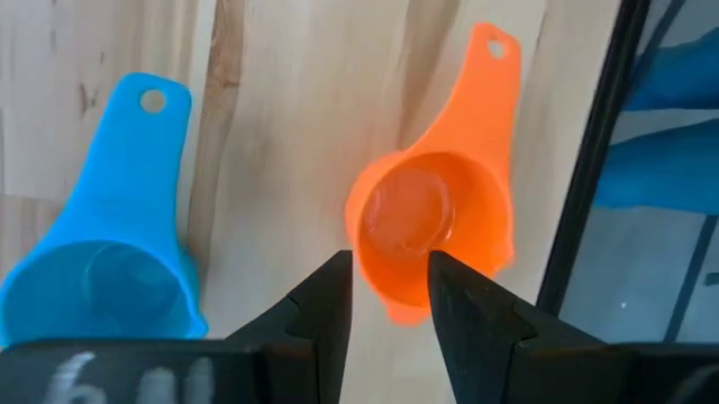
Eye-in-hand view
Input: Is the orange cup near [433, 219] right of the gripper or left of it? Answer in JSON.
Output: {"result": "right"}
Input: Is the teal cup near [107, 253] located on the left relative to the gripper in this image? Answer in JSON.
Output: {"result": true}
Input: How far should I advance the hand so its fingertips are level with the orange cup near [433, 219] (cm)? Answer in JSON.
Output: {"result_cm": 10.0}
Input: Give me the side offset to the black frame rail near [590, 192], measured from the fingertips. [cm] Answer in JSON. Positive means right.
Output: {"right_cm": 15.2}
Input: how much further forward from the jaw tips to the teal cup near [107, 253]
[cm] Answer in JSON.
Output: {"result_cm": 6.2}
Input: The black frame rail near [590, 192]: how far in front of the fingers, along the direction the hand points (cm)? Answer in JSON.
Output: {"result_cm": 14.9}
